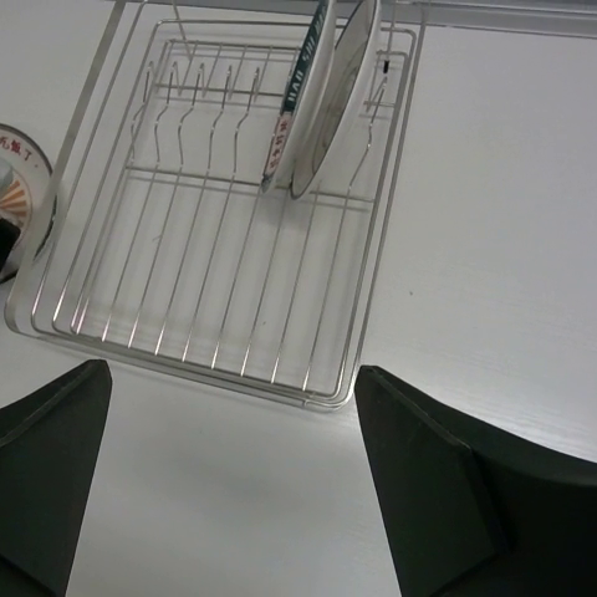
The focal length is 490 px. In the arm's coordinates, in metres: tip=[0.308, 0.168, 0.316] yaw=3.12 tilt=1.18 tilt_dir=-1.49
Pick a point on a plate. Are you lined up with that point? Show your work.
Plate: at (355, 62)
Where the gripper would land if lowered vertically: (316, 432)
Gap right in the image ≈ 0.056 m
Gap up in the image ≈ 0.256 m
Image right, in the arm's axes = (cos(yaw), sin(yaw)) = (cos(3.12), sin(3.12)) = (-1.000, 0.022)
Image up, in the arm's axes = (-sin(yaw), cos(yaw)) = (-0.022, -1.000)
Move = gap right × image right + gap up × image up = 0.056 × (-1.000, 0.022) + 0.256 × (-0.022, -1.000) = (-0.062, -0.255) m
Target = tip + move = (0.308, 0.168) + (-0.062, -0.255) = (0.246, -0.087) m
Length of the move = √((-0.062)² + (-0.255)²) = 0.262 m
Lined up (within 0.02 m)? 0.262 ≥ 0.02, so no
